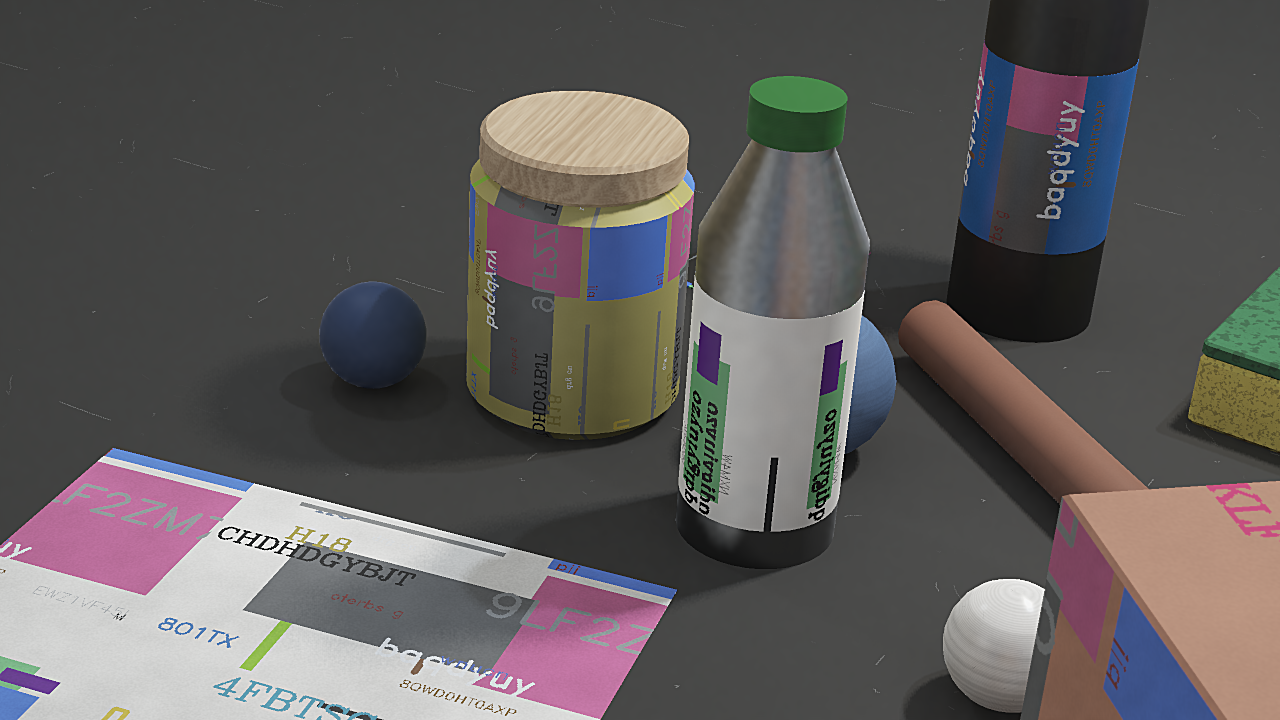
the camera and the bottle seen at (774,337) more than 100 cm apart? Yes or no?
No.

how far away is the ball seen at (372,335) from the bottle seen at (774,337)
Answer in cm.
Roughly 17.5 cm.

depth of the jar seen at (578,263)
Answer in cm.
70.0 cm, roughly.

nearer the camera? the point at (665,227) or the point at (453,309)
Going with the point at (665,227).

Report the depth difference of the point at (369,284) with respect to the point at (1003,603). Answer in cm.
Approximately 15.4 cm.

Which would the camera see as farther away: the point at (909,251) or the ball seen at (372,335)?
I'd go with the point at (909,251).

